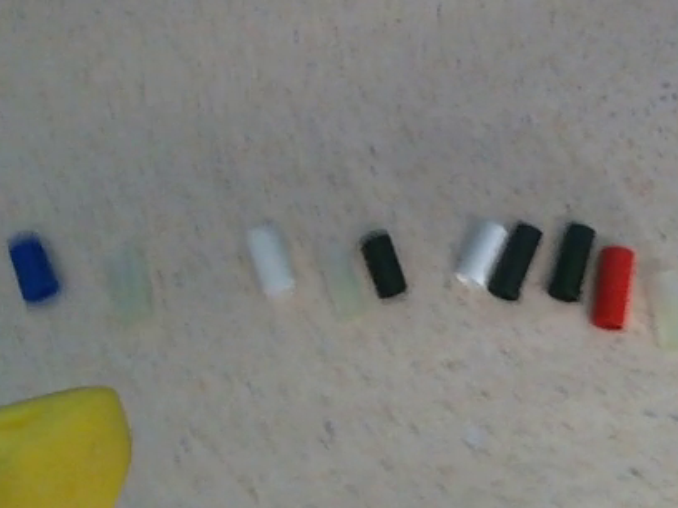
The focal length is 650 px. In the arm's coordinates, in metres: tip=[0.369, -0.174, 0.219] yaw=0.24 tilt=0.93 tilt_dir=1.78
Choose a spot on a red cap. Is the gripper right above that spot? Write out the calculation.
Red cap: pixel (614, 288)
Spot straight below the gripper: (431, 483)
Offset right in the image ≈ 0.084 m
Offset up in the image ≈ 0.083 m
Image right, in the arm's axes = (cos(yaw), sin(yaw)) = (cos(0.24), sin(0.24)) = (0.971, 0.238)
Image up, in the arm's axes = (-sin(yaw), cos(yaw)) = (-0.238, 0.971)
Move = offset right × image right + offset up × image up = 0.084 × (0.971, 0.238) + 0.083 × (-0.238, 0.971) = (0.062, 0.101) m
Goal = tip + move = (0.369, -0.174) + (0.062, 0.101) = (0.431, -0.073) m
Length of the move = √(0.062² + 0.101²) = 0.119 m
Lined up (within 0.02 m)? 0.119 ≥ 0.02, so no
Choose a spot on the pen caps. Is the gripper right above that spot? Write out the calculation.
Pen caps: pixel (514, 261)
Spot straight below the gripper: (431, 483)
Offset right in the image ≈ 0.038 m
Offset up in the image ≈ 0.097 m
Image right, in the arm's axes = (cos(yaw), sin(yaw)) = (cos(0.24), sin(0.24)) = (0.971, 0.238)
Image up, in the arm's axes = (-sin(yaw), cos(yaw)) = (-0.238, 0.971)
Move = offset right × image right + offset up × image up = 0.038 × (0.971, 0.238) + 0.097 × (-0.238, 0.971) = (0.014, 0.103) m
Goal = tip + move = (0.369, -0.174) + (0.014, 0.103) = (0.383, -0.071) m
Length of the move = √(0.014² + 0.103²) = 0.104 m
Lined up (within 0.02 m)? 0.104 ≥ 0.02, so no
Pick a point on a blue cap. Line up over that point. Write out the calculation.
Blue cap: pixel (32, 268)
Spot straight below the gripper: (431, 483)
Offset right in the image ≈ -0.194 m
Offset up in the image ≈ 0.092 m
Image right, in the arm's axes = (cos(yaw), sin(yaw)) = (cos(0.24), sin(0.24)) = (0.971, 0.238)
Image up, in the arm's axes = (-sin(yaw), cos(yaw)) = (-0.238, 0.971)
Move = offset right × image right + offset up × image up = -0.194 × (0.971, 0.238) + 0.092 × (-0.238, 0.971) = (-0.210, 0.043) m
Goal = tip + move = (0.369, -0.174) + (-0.210, 0.043) = (0.159, -0.131) m
Length of the move = √((-0.210)² + 0.043²) = 0.214 m
Lined up already (within 0.02 m)? 0.214 ≥ 0.02, so no
